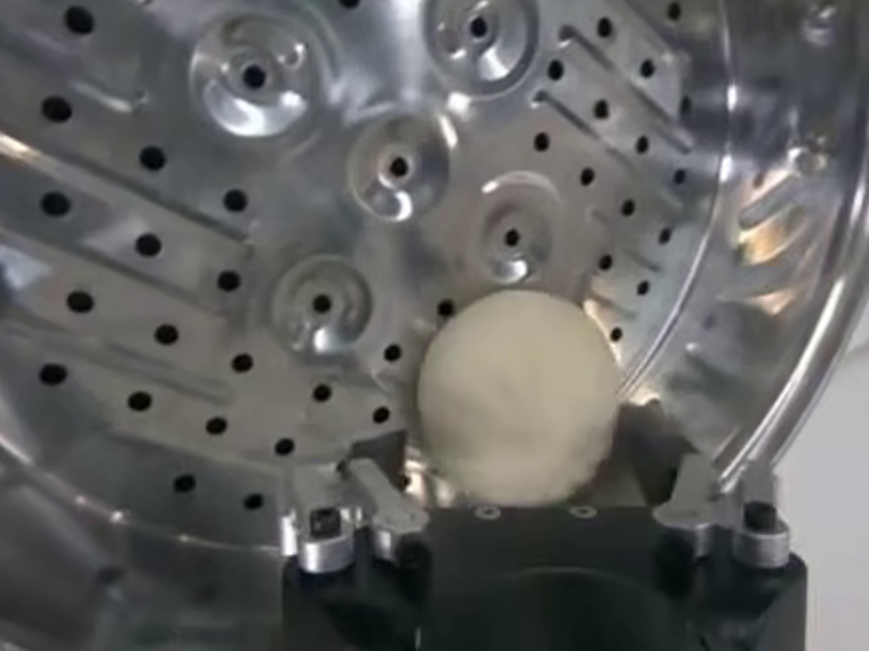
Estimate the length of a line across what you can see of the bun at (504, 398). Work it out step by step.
Physical size ≈ 7.3 cm
Endpoints: (417, 398), (619, 398)
Size in pixels = 619 − 417 = 202 px
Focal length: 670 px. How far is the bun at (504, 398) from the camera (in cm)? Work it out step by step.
Distance = focal length × physical size ÷ size in pixels = 670 × 7.3 ÷ 202 = 24.2 cm
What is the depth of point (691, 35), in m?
0.249
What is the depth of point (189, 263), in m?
0.193
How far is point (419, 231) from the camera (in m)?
0.223
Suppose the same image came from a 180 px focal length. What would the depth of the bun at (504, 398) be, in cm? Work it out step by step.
Distance = focal length × physical size ÷ size in pixels = 180 × 7.3 ÷ 202 = 6.5 cm
